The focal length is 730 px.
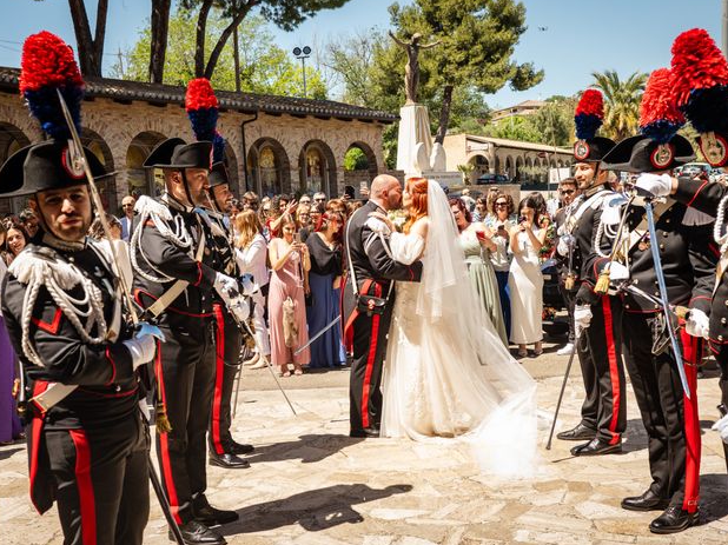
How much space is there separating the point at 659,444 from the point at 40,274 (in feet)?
11.9

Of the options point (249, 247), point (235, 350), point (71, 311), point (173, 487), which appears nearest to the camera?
point (71, 311)

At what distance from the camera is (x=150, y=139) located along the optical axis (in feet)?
70.1

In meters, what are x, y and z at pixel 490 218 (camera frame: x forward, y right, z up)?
(10.64, 1.84, 0.79)

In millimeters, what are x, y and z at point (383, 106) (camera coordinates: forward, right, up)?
(50261, 1330, 11374)

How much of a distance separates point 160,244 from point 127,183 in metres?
16.6

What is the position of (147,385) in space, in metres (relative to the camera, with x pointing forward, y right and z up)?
(3.57, -1.05, -0.55)

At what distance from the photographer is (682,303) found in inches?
169

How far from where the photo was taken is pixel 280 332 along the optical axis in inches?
367

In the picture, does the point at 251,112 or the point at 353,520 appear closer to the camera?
the point at 353,520

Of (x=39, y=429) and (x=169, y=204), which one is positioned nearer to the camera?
(x=39, y=429)

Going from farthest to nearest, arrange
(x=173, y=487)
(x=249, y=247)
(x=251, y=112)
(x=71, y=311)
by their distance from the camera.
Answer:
(x=251, y=112) → (x=249, y=247) → (x=173, y=487) → (x=71, y=311)

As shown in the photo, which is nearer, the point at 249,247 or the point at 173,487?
the point at 173,487

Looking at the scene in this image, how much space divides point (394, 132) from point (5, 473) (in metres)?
49.0

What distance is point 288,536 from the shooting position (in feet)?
14.4

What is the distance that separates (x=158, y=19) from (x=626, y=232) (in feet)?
79.4

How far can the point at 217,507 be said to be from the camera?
4.88m

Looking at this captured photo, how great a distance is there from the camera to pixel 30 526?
4.70 m

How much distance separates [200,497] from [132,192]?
57.3ft

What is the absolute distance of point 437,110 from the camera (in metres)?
53.0

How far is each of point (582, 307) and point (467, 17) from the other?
33.0 metres

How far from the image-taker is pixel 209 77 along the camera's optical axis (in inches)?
1147

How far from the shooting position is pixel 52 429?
294 cm
